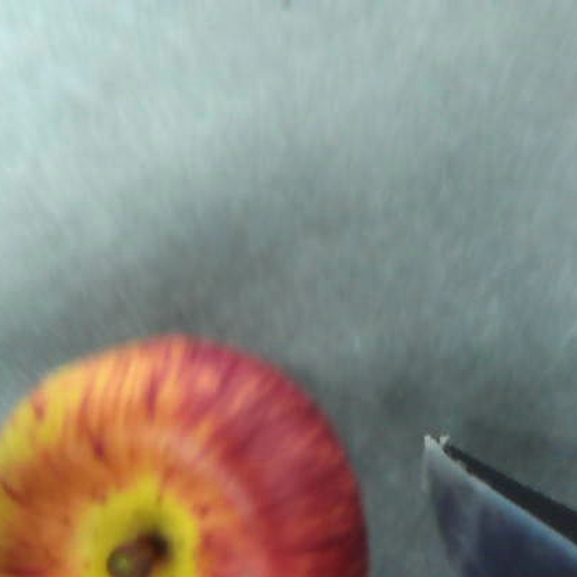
[request] Is the apple less than 7 cm from the gripper's fingertips?
(1) Yes (2) No
[reply] (1)
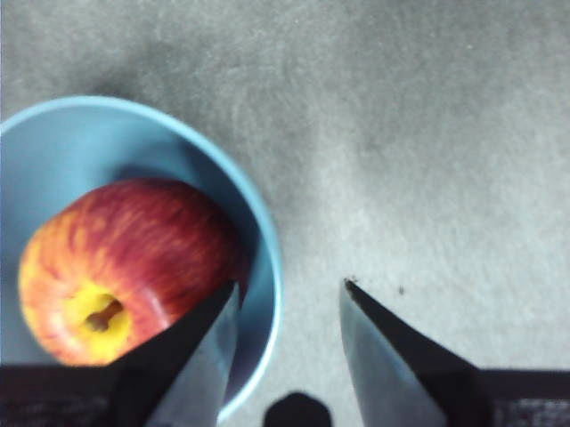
[request] Is the apple at (x=125, y=266) less than 3 cm from the gripper's fingertips?
(1) Yes (2) No
[reply] (2)
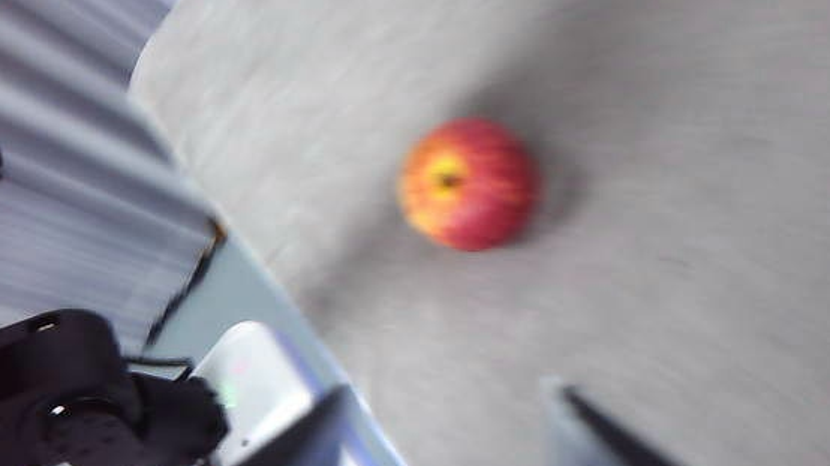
[request] Is the apple less than 10 cm from the gripper's fingertips?
(1) Yes (2) No
[reply] (2)
